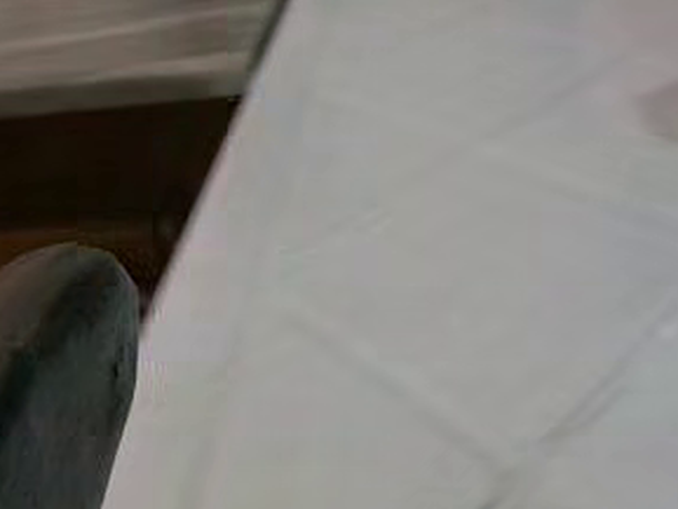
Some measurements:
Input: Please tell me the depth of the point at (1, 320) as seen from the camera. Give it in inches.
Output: 3 in
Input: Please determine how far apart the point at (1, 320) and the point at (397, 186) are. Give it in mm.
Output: 242 mm
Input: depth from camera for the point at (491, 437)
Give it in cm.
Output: 20 cm
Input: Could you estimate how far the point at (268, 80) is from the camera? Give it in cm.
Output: 42 cm
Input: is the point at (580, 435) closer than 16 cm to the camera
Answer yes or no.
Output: no
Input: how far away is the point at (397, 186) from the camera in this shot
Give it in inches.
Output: 12 in
